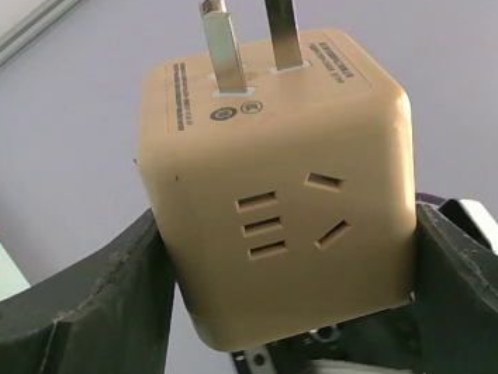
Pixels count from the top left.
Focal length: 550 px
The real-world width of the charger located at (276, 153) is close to 56 mm.
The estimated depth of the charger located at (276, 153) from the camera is 109 mm.
